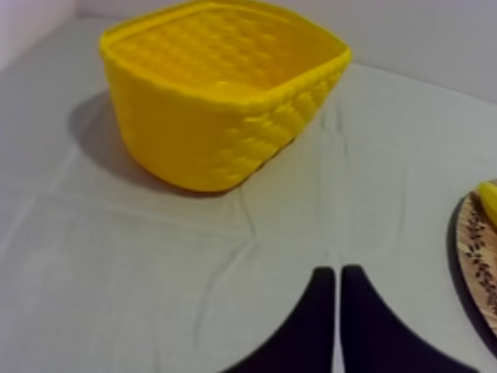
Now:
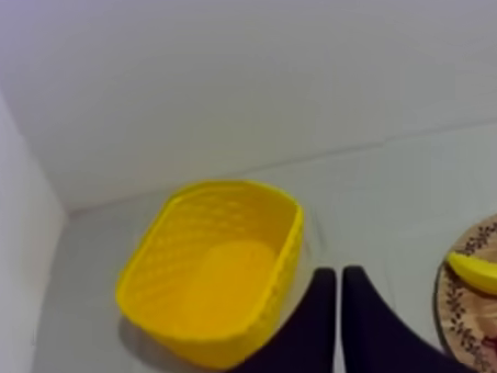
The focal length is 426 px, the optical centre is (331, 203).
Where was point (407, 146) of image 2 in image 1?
[450, 96]
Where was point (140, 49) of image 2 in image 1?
out of view
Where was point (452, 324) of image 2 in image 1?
[469, 250]
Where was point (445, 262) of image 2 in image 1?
[472, 192]
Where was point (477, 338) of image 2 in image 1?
[494, 277]
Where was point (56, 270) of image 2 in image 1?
[36, 53]
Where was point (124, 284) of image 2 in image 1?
[116, 37]
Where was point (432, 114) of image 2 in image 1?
[485, 78]
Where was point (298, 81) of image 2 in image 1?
out of view
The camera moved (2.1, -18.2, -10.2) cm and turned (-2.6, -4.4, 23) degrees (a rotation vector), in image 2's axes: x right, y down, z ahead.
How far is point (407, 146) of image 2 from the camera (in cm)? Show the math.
In image 1: (450, 96)
Lens distortion: too large to triangulate
Estimated depth ≈ 76.0 cm
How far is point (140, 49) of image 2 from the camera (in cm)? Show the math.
In image 1: out of view, so can't triangulate
Estimated depth ≈ 58.4 cm
